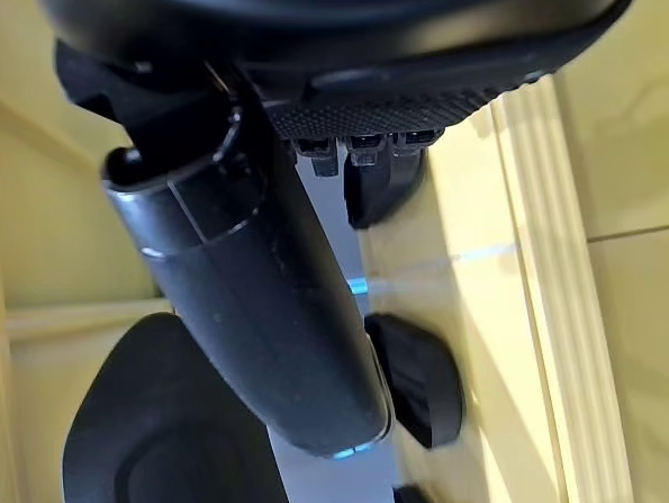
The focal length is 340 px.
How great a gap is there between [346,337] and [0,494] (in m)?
0.242

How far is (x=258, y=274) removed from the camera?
0.060m

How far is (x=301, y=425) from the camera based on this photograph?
0.075 metres

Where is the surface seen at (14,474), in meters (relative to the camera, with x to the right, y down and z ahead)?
(-0.184, 0.128, 0.185)

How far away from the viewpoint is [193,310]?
0.202 ft

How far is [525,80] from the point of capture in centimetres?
6.2

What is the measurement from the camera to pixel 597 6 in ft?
0.169

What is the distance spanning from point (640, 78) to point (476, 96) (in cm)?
21.5

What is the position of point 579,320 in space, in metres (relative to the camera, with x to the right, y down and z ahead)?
(0.136, 0.038, 0.190)

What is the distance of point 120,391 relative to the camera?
0.736ft

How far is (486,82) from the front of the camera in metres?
0.062

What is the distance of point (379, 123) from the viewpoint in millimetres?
78

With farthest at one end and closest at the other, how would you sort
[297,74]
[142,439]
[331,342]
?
[142,439] > [331,342] > [297,74]

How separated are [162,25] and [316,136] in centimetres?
4.4

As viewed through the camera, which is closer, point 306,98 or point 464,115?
point 306,98

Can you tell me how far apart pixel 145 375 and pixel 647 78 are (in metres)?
0.366

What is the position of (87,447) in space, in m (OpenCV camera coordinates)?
(-0.150, 0.118, 0.200)

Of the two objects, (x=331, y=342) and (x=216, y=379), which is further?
(x=216, y=379)

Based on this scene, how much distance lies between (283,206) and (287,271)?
12 mm

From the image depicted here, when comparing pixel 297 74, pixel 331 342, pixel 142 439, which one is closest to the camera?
pixel 297 74

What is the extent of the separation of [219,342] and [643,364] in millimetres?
262

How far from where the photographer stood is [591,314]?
19.1cm

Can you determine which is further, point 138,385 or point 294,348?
point 138,385
